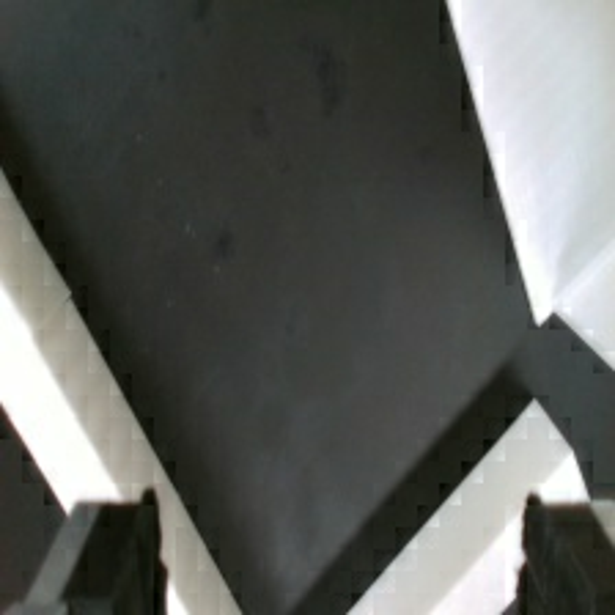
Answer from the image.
Operator: From the viewpoint of this shot, is the spot at pixel (344,465) under 10 centimeters away? Yes or no?
Robot: No.
Operator: Now determine: the spot at pixel (97,157) or the spot at pixel (303,558), which is farther from the camera?
Robot: spot at pixel (303,558)
Operator: If I'm looking through this camera, how far away is the spot at pixel (391,234), in centimetres? Round it. Just the number.
Robot: 19
Operator: Give me the range from the camera to the spot at pixel (155,481). [centimetres] Round it. Just the number.
Robot: 19
Operator: What's the length of the vector from the spot at pixel (303,558) to the spot at pixel (141,462), in centimetres? Round it. Just the number.
Robot: 8
Operator: From this vantage point, how far off is the spot at pixel (481,138), in centimetres? Round it. Just the number.
Robot: 19
